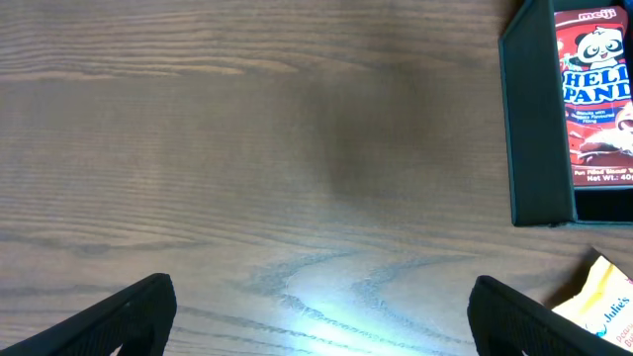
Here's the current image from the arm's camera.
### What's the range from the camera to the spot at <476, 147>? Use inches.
12 in

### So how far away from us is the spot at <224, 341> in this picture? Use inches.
12 in

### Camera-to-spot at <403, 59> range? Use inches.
13 in

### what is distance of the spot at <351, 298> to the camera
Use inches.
11 in

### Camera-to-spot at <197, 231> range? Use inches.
13 in

